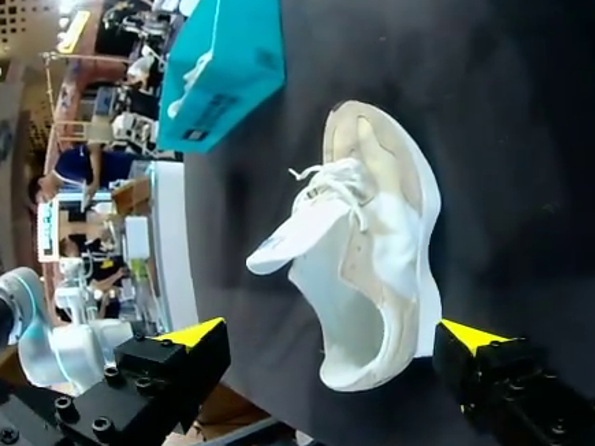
Which object lies further away from the lens, the shoe at <375, 246> or pixel <220, 267>?
1) the shoe at <375, 246>
2) pixel <220, 267>
=> 2
Need to know if pixel <270, 330> is further from the camera than pixel <394, 231>.
1) No
2) Yes
=> 2
Guess how far pixel <192, 319> is from the lens.
1) 180 millimetres
2) 1255 millimetres
3) 658 millimetres
4) 344 millimetres
=> 2
Looking at this photo, what's the depth of pixel <352, 260>?
1) 102 millimetres
2) 937 millimetres
3) 447 millimetres
4) 214 millimetres
=> 4
Estimate how far from the lens pixel <374, 313> is.
1) 409 millimetres
2) 238 millimetres
=> 2
How much distance separates the camera from pixel <456, 96>?
1) 364 millimetres
2) 235 millimetres
=> 2
In the actual world, pixel <394, 231> is how far from the shoe at <375, 246>?
=> 28 millimetres.
